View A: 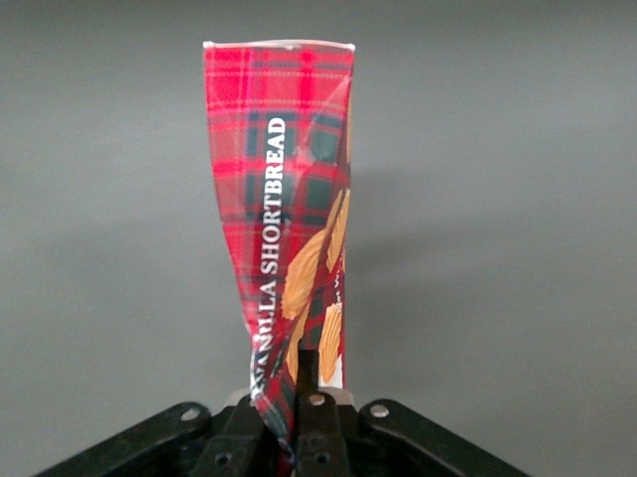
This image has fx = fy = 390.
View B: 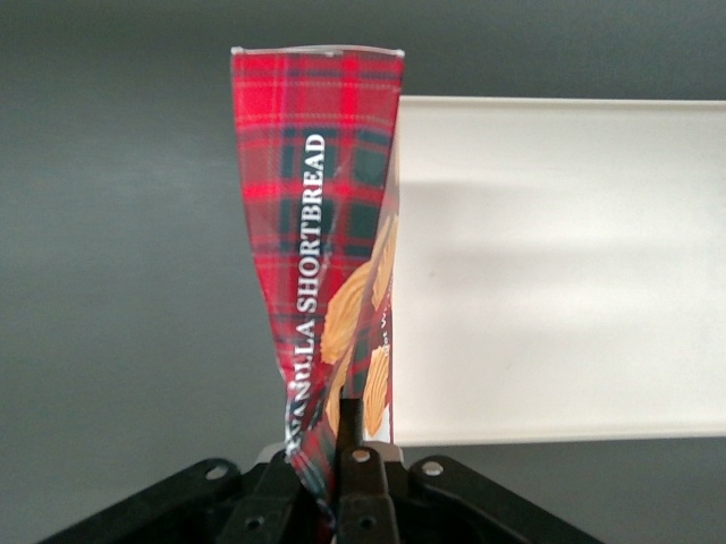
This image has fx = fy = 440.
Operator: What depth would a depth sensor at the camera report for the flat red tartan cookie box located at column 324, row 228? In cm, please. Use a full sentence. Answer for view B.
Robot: From where the picture was taken, the flat red tartan cookie box located at column 324, row 228 is about 10.2cm away.
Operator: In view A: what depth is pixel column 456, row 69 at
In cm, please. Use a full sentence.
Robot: The distance between the camera and pixel column 456, row 69 comes out to 37.8cm.
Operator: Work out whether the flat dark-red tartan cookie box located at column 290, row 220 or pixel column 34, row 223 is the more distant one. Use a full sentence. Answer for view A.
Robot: In terms of distance to the camera, between the flat dark-red tartan cookie box located at column 290, row 220 and pixel column 34, row 223 the larger belongs to pixel column 34, row 223.
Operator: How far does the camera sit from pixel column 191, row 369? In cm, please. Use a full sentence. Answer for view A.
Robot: Measured from the camera, pixel column 191, row 369 is 40.5cm away.
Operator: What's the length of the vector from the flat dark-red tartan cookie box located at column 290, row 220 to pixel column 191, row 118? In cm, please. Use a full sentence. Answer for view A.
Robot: As the crow flies, the flat dark-red tartan cookie box located at column 290, row 220 to pixel column 191, row 118 is 31.8cm.
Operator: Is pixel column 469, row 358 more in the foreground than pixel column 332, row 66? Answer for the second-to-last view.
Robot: No
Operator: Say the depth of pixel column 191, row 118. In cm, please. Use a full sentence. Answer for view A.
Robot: The distance between the camera and pixel column 191, row 118 comes out to 36.9cm.
